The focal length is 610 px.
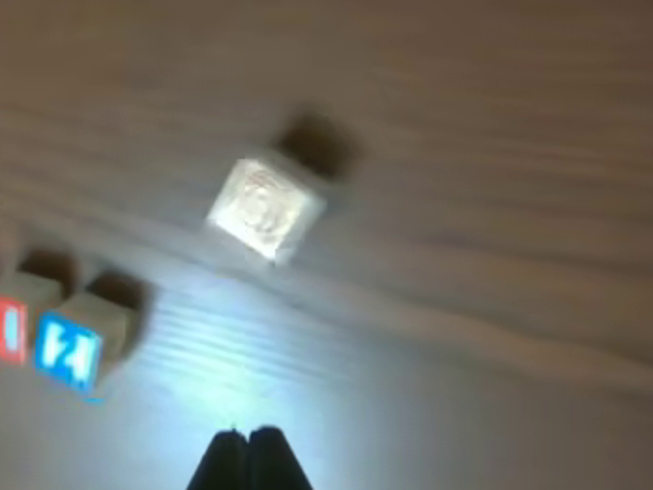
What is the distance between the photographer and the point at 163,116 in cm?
25.6

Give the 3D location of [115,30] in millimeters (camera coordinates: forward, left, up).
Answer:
(252, 91, 93)

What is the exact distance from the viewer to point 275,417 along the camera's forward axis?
10.91 inches

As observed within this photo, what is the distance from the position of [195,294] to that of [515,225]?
0.449 feet

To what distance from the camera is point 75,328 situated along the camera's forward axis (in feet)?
0.832

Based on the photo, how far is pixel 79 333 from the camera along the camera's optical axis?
253mm

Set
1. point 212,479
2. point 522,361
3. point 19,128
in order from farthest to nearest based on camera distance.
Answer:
point 19,128 → point 522,361 → point 212,479

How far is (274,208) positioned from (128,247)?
0.090m

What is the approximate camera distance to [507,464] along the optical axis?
25.9 centimetres

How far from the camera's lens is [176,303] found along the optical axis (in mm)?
275

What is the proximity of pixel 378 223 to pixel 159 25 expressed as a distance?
123 mm

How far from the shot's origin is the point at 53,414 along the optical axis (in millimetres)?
305

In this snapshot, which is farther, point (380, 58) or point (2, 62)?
point (2, 62)

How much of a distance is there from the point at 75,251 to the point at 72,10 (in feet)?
0.361

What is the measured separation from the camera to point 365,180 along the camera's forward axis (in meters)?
0.245

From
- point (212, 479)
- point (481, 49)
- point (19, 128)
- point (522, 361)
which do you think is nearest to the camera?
point (212, 479)

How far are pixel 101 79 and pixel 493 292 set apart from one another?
0.187 m

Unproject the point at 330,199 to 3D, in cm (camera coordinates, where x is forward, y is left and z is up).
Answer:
(25.0, -0.1, 1.9)

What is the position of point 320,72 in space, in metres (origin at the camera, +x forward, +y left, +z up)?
(0.239, 0.003, 0.067)

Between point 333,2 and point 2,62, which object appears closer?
point 333,2

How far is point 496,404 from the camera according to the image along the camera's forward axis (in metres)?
0.255

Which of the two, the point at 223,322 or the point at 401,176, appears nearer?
the point at 401,176

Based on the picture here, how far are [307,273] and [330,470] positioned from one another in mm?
93
